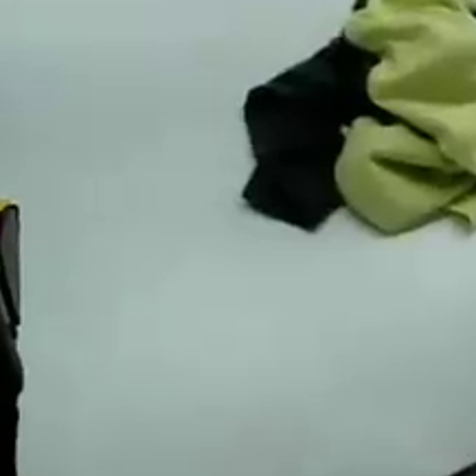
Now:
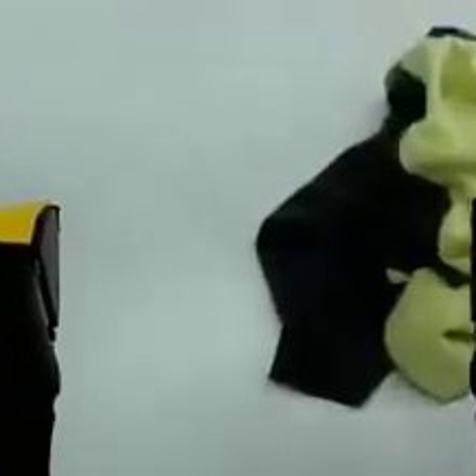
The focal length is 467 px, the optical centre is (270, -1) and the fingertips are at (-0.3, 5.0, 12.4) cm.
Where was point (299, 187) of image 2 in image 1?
[280, 74]
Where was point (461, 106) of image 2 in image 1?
[399, 3]
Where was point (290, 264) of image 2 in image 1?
[266, 116]
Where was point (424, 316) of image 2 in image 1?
[361, 151]
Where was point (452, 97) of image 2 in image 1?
out of view
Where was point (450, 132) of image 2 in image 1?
[384, 16]
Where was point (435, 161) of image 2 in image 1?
[368, 29]
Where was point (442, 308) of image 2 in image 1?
[373, 141]
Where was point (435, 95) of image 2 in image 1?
out of view
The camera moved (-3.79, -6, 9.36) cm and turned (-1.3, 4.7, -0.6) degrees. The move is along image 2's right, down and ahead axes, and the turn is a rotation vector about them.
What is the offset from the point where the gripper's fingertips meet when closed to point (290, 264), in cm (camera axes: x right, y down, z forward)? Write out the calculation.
Same point in image 1: (266, 116)
Lens distortion: too large to triangulate
Depth: about 21.1 cm
Right of the camera: about 1.0 cm
Down from the camera: about 13.5 cm
From the fingertips = (right, down, depth) - fingertips = (1.0, 13.5, 21.1) - (-0.3, 5.0, 12.4) = (1.3, 8.5, 8.7) cm
Is that point where the fingertips would close? no
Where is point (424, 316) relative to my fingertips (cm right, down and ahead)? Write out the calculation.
Same point in image 1: (361, 151)
Lens distortion: too large to triangulate
Depth: about 16.1 cm
Right of the camera: about 6.7 cm
Down from the camera: about 13.9 cm
From the fingertips = (right, down, depth) - fingertips = (6.7, 13.9, 16.1) - (-0.3, 5.0, 12.4) = (7.0, 8.9, 3.7) cm
Is that point where the fingertips would close? no
